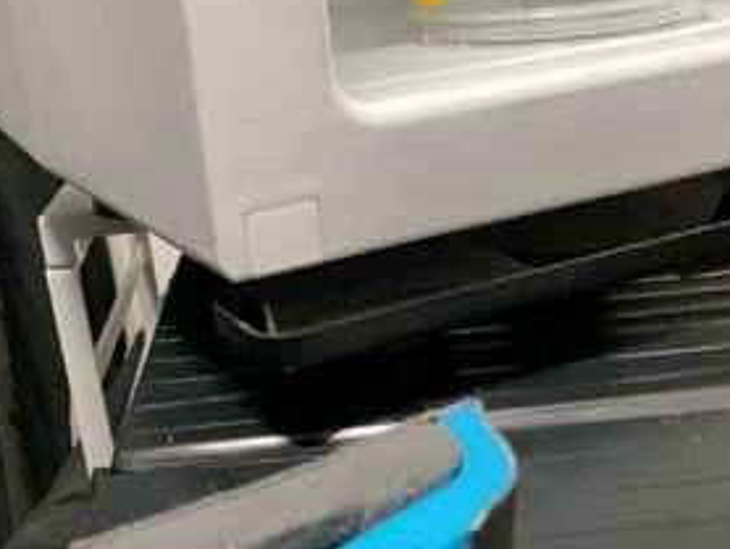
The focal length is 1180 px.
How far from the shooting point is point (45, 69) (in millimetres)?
374

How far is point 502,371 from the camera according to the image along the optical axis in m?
0.314

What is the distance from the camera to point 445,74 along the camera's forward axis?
1.082ft

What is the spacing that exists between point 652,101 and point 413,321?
9.1 cm

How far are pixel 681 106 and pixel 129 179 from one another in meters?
0.154

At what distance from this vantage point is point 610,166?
0.326 m

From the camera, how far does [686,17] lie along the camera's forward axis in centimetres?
37.7

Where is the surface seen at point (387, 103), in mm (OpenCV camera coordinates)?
(5, -42, 293)

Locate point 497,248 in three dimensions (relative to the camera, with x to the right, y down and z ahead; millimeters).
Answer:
(37, -7, 330)

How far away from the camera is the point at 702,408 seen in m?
0.281

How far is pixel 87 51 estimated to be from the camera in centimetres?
32.9

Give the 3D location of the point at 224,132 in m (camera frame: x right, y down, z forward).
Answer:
(-0.033, -0.033, 0.273)

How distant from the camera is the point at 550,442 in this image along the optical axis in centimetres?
27.2

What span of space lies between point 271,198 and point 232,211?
1.0 cm

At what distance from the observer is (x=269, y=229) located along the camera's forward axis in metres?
0.285

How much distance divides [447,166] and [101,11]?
0.329 feet

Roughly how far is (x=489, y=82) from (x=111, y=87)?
0.102 meters
